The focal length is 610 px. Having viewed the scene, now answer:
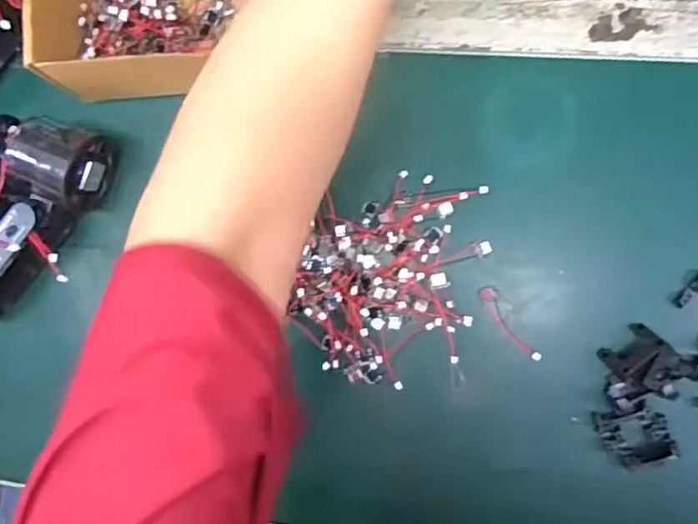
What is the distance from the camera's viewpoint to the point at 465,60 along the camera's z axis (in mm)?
430

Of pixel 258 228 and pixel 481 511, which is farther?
pixel 481 511

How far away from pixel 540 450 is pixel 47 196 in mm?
394

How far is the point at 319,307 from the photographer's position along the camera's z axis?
43.5 centimetres

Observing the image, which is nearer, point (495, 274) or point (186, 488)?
point (186, 488)

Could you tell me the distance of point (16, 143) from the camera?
41.7cm

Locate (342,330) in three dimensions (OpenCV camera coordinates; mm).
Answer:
(-5, 49, 437)

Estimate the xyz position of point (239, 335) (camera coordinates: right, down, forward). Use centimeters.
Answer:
(-4.4, 2.9, 24.2)

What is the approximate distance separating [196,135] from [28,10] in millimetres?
222

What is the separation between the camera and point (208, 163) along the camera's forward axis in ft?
0.872

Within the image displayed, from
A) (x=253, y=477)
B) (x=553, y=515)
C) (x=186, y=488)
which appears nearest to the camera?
(x=186, y=488)

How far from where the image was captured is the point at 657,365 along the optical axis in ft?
1.283

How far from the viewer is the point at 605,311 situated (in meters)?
0.423

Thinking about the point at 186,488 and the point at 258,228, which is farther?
the point at 258,228

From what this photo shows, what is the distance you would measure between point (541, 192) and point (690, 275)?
0.113 metres

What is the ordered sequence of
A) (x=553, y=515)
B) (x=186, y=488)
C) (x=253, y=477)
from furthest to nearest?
(x=553, y=515), (x=253, y=477), (x=186, y=488)

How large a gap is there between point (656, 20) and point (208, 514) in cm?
41.2

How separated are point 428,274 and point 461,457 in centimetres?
12.9

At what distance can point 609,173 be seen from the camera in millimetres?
422

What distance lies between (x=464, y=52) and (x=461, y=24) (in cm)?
1.9

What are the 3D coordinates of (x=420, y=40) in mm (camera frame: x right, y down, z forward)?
(51, -157, 433)

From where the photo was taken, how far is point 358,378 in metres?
0.434

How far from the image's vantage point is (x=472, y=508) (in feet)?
1.385
